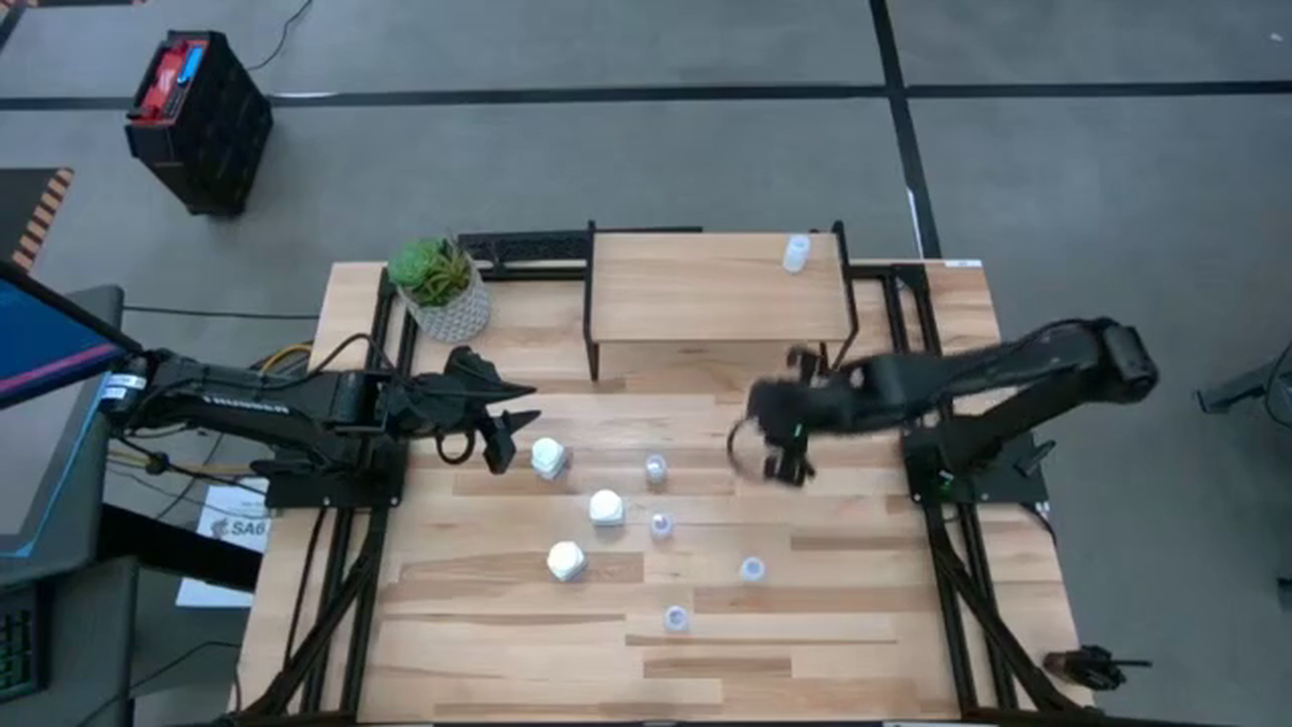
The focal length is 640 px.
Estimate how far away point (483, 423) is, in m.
0.848
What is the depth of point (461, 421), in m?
0.824
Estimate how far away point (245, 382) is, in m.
0.726
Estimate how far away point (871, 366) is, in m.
0.687
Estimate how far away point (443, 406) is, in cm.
73.2
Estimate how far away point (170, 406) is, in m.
0.730
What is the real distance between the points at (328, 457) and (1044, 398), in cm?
92.5
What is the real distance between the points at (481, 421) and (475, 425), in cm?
0.9
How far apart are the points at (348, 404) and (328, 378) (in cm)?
4.2
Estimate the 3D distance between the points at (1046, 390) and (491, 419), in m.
0.687
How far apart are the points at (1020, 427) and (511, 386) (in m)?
0.674
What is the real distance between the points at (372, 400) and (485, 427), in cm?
14.6
